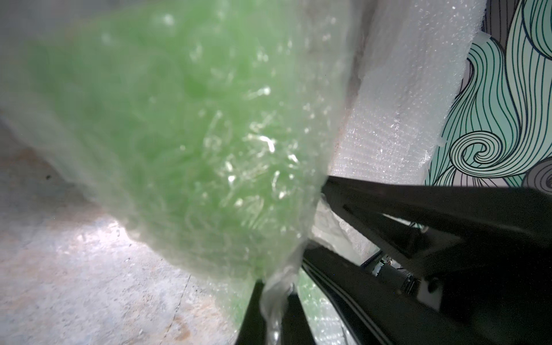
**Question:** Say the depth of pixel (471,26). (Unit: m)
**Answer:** 0.40

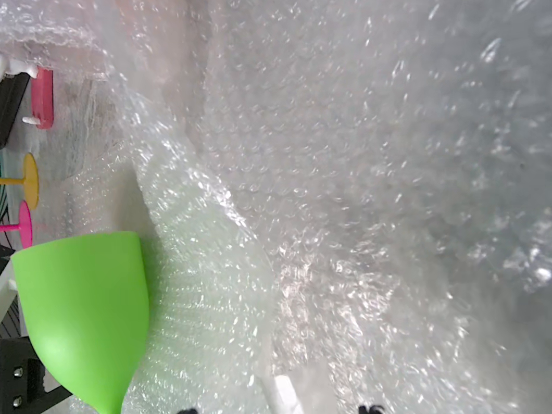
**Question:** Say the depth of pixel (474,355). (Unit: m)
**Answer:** 0.11

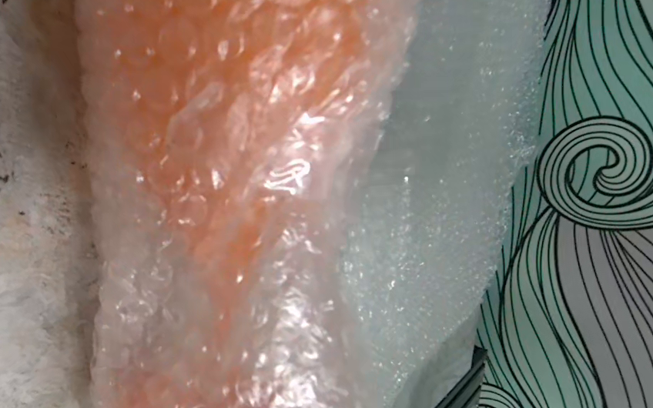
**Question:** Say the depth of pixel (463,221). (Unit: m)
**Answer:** 0.54

